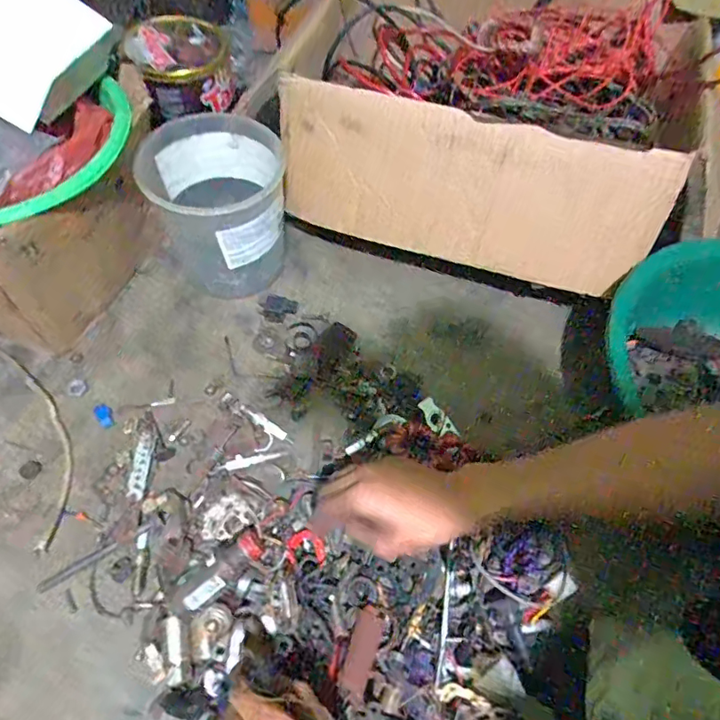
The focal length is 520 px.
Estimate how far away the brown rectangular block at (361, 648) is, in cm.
48.8
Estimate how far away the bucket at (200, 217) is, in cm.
68.2
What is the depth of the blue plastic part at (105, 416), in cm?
60.5
